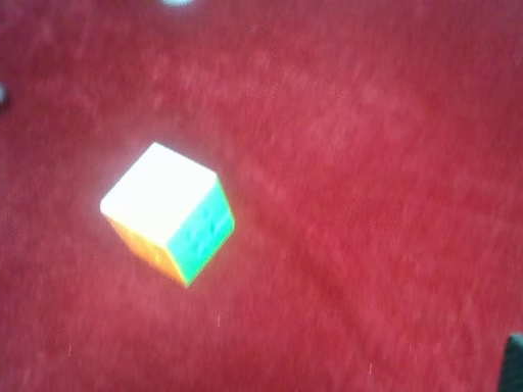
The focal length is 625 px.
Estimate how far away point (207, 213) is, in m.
0.40
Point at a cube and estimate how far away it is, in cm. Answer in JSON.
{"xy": [167, 213], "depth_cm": 38.7}
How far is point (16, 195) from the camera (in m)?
0.49
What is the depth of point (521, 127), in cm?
44.9
